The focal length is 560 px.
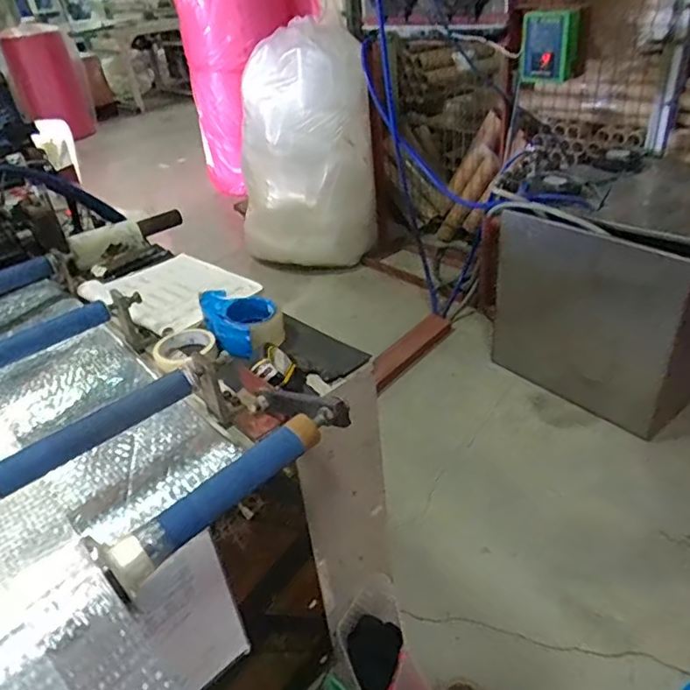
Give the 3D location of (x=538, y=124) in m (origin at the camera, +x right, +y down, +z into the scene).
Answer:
(0.771, -0.880, 2.229)

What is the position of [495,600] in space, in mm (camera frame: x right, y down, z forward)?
(345, 587, 1283)

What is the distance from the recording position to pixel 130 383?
2.623 ft

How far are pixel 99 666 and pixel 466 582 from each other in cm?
104.8

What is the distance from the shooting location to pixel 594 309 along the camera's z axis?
64.22 inches

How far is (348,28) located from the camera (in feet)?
8.337

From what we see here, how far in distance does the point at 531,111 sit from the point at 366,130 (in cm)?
66.1

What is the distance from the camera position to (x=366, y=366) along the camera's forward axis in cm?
81.7

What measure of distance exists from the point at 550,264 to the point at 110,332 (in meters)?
1.147

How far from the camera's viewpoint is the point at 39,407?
798 millimetres

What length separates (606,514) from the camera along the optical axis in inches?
55.44

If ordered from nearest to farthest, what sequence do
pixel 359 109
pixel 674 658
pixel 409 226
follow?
1. pixel 674 658
2. pixel 359 109
3. pixel 409 226

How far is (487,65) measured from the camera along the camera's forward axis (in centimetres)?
201.6

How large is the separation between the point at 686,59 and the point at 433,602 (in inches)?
64.95

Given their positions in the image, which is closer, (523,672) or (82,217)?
(523,672)

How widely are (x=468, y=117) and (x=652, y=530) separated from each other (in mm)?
1940

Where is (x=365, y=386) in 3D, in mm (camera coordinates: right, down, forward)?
(30, 61, 823)

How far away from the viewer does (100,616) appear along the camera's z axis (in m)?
0.447

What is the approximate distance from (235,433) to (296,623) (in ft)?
1.239

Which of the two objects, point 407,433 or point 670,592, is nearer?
point 670,592

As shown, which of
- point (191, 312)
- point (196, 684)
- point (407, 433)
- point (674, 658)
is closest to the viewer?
point (196, 684)

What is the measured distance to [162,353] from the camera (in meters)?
0.873

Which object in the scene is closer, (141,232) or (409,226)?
(141,232)
